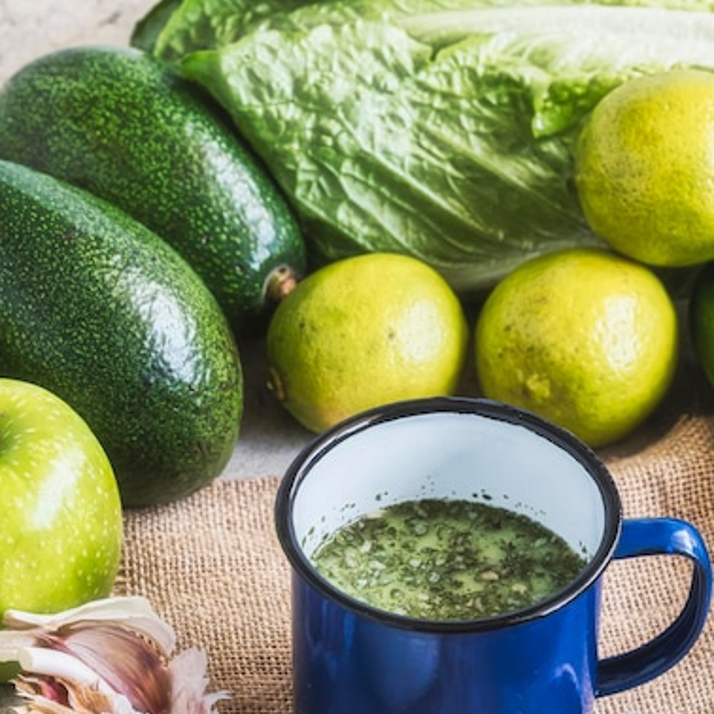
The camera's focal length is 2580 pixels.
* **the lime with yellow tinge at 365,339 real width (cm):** 6
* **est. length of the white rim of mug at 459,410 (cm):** 9
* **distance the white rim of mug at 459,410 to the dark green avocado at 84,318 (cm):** 13
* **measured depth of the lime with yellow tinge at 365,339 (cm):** 77
